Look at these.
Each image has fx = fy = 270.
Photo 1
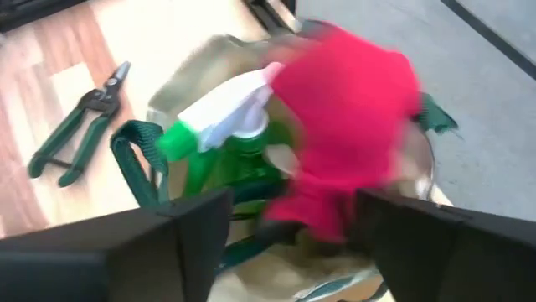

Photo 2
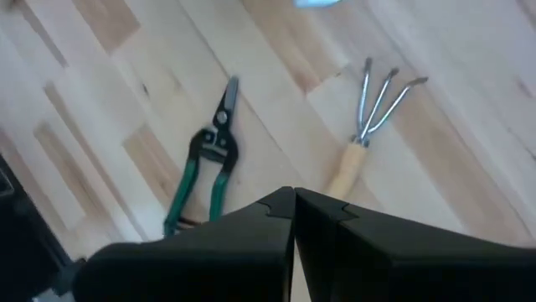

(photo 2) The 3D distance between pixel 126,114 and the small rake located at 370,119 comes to 23.0 centimeters.
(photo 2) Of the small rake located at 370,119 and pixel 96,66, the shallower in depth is the small rake located at 370,119.
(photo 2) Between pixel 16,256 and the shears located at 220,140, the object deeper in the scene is pixel 16,256.
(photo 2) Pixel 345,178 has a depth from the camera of 23.2 centimeters.
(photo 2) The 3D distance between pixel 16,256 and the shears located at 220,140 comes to 27.0 centimeters.
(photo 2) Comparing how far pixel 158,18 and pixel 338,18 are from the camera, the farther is pixel 158,18.
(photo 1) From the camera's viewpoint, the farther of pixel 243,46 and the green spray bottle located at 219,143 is pixel 243,46.
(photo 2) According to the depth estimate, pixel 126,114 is 27.1 centimeters from the camera.
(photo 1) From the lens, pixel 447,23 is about 149.8 centimeters away.
